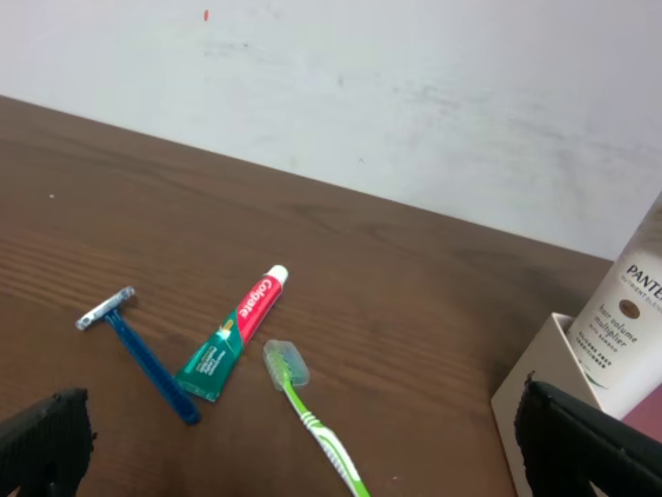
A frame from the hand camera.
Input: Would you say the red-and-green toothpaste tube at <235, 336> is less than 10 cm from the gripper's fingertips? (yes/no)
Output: No
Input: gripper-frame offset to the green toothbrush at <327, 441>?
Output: Right: 2.0 cm, down: 15.4 cm and forward: 12.3 cm
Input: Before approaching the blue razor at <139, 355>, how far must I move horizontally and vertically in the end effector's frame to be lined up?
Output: Left: 10.3 cm and down: 12.2 cm
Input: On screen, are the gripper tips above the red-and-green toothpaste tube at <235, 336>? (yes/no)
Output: No
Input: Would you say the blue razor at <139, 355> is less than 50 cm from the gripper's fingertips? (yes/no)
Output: Yes
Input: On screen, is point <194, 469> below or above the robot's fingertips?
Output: Below
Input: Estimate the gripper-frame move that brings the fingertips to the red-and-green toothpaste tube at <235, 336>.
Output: Left: 4.3 cm, down: 12.3 cm and forward: 18.7 cm
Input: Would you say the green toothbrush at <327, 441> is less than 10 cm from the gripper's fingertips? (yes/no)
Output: No
